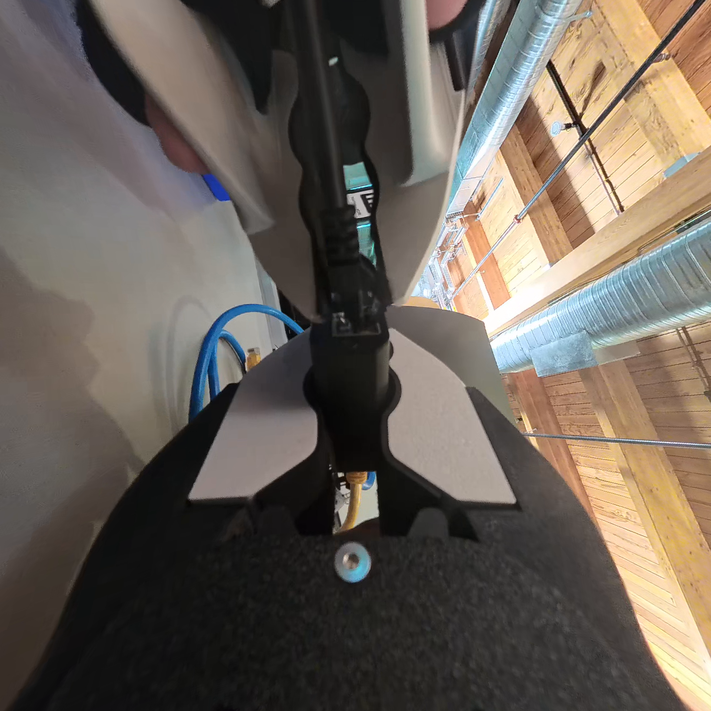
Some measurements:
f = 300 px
Question: Estimate the camera's range to pixel 410,146.
Answer: The depth of pixel 410,146 is 0.072 m.

Question: Distance of pixel 423,381 from the lens?
Answer: In this image, the depth of pixel 423,381 is roughly 0.095 m.

Question: How far is pixel 48,618 from where the picture was taken?
Answer: Looking through the camera, pixel 48,618 is about 0.076 m away.

Question: Please report the distance between the lens and pixel 491,112.
Answer: Seen from the camera, pixel 491,112 lies at a depth of 2.960 m.

Question: Checking: how far is pixel 433,42 from my camera right now?
Answer: Seen from the camera, pixel 433,42 lies at a depth of 0.073 m.

Question: Is it more than 0.7 m from the camera to pixel 700,216? (Y/N)
Answer: Y

